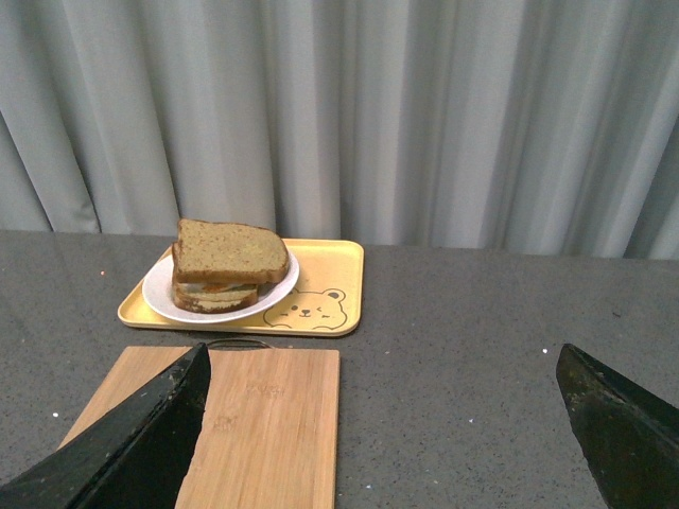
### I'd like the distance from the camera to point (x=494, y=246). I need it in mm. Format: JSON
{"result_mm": 735}

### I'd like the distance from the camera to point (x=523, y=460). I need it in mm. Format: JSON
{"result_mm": 372}

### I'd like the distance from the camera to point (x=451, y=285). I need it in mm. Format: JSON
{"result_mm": 613}

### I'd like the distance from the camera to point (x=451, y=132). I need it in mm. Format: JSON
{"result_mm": 653}

